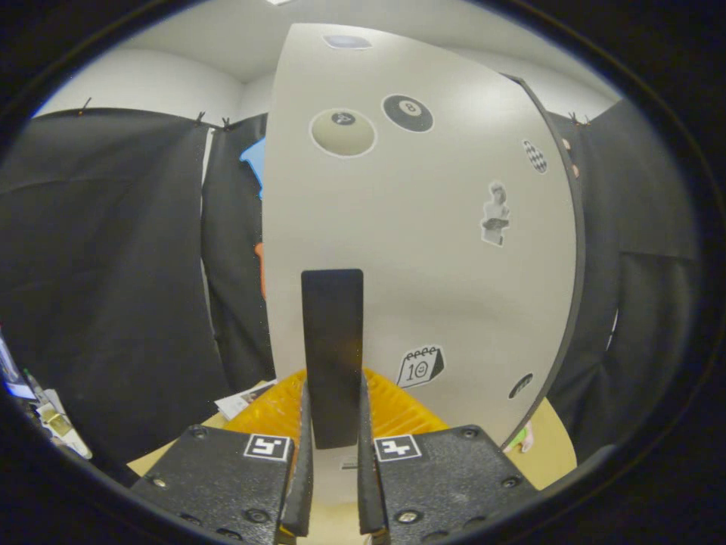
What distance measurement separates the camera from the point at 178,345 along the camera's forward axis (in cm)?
73.9

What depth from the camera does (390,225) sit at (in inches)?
6.77

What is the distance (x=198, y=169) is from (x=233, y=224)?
35.9 centimetres

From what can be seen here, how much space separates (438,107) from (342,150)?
11.0 cm

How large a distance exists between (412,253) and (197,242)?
3.172ft

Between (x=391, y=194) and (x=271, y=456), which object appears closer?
(x=271, y=456)

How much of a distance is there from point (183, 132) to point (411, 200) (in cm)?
116.9

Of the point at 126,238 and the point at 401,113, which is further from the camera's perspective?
the point at 126,238

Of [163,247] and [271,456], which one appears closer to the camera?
[271,456]

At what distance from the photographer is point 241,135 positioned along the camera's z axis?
887 millimetres

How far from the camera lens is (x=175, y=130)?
666mm

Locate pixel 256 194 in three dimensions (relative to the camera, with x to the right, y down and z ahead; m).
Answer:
(-0.411, -0.359, 0.875)

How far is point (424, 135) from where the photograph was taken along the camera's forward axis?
17.0 centimetres

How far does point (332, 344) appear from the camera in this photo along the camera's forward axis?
12.6 centimetres

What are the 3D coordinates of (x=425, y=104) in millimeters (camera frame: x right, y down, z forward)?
(62, -172, 168)

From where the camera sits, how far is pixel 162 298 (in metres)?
0.70

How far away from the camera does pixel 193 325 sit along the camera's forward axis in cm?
80.5
